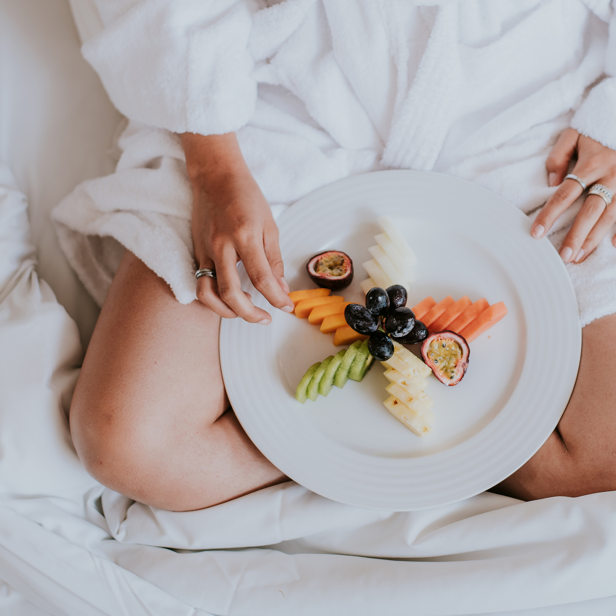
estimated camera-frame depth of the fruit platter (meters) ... 0.650
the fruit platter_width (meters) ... 0.291
